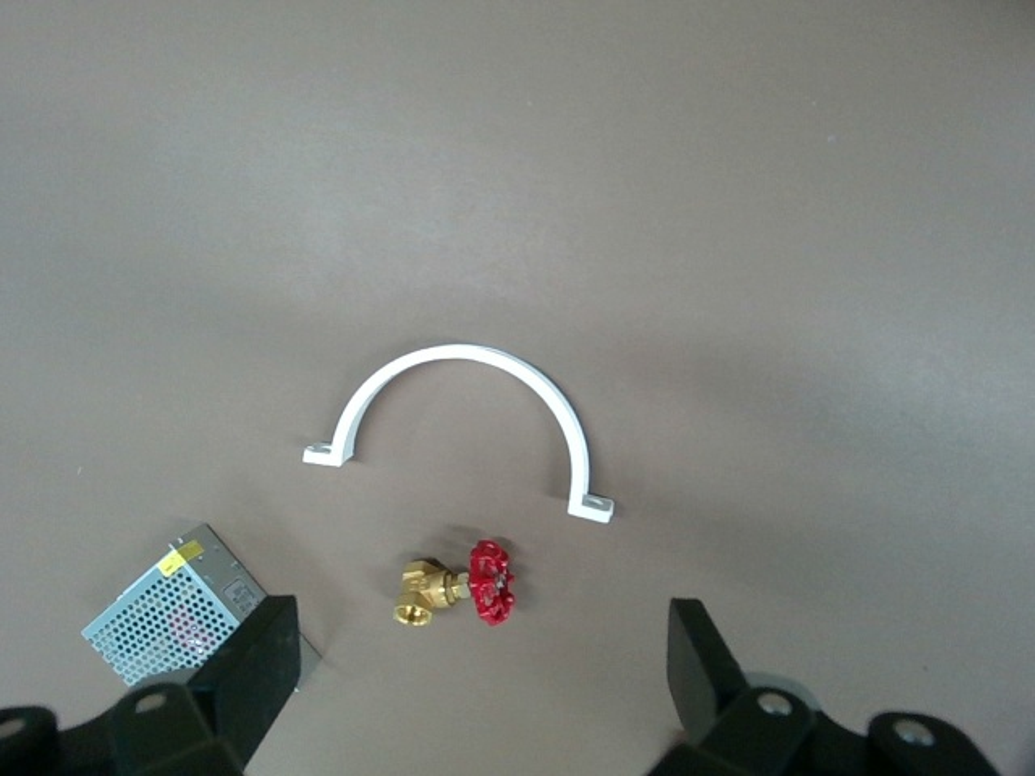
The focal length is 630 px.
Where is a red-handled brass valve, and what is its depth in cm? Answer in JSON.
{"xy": [432, 586], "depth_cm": 40.0}
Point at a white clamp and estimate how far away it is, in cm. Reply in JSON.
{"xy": [332, 453], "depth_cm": 39.7}
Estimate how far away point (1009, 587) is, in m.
0.389
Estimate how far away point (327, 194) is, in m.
0.396
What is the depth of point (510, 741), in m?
0.441
